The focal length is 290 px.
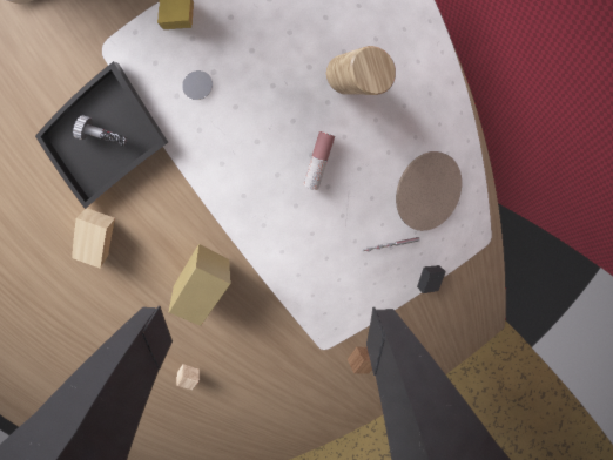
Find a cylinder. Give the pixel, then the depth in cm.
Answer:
[362, 72], 17.7 cm

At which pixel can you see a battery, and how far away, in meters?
(318, 161), 0.239 meters

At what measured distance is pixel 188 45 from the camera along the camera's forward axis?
18.2cm

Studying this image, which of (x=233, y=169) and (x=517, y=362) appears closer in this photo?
(x=233, y=169)

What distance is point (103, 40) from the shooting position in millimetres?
157

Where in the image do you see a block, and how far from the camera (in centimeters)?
(200,285), 22.9 centimeters

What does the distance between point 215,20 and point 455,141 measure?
0.264 m

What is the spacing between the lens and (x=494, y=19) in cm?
38.4

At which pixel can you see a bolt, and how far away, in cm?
[86, 129], 17.1 cm

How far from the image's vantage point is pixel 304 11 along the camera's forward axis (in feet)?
0.630

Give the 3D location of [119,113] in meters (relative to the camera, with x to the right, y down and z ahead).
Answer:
(-0.149, -0.097, 0.185)

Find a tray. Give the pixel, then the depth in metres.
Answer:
(95, 155), 0.192 metres

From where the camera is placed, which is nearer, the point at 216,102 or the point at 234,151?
the point at 216,102

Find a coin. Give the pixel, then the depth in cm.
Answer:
(197, 85), 19.7 cm

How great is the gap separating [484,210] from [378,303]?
0.627 ft

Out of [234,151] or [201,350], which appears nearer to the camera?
[234,151]

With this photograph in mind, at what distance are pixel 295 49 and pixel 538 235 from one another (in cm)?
266.7

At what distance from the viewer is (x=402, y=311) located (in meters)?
0.376

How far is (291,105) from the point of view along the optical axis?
0.226m

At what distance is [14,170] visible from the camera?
0.169 metres

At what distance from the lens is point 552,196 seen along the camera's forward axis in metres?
0.540

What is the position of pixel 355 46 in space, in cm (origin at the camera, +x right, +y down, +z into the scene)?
(4.4, -16.1, 21.5)

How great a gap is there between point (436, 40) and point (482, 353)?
593 mm
